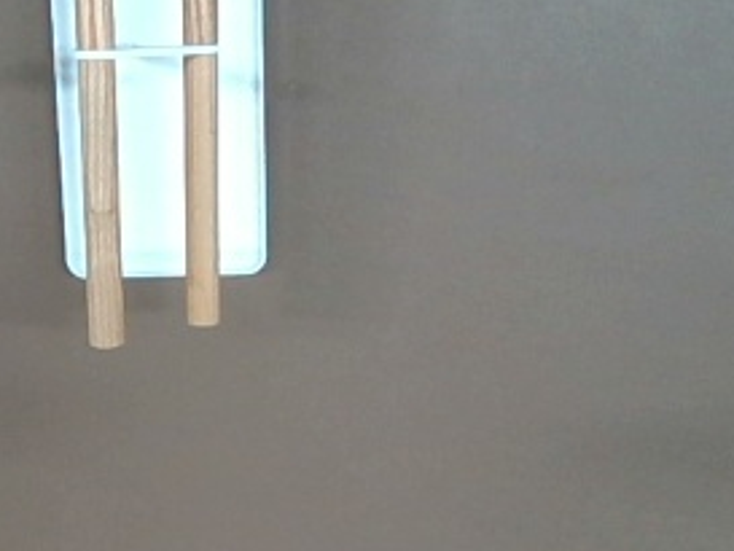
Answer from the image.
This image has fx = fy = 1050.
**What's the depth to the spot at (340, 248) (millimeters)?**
The spot at (340, 248) lies at roughly 556 mm from the camera.

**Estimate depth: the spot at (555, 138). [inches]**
The depth of the spot at (555, 138) is 22.1 in.

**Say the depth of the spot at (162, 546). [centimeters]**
The camera is separated from the spot at (162, 546) by 57.8 cm.

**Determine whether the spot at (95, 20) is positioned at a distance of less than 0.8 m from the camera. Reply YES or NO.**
YES

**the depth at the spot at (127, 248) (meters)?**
In camera coordinates, the spot at (127, 248) has a depth of 0.518 m.

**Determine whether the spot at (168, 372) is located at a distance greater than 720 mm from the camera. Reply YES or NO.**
NO

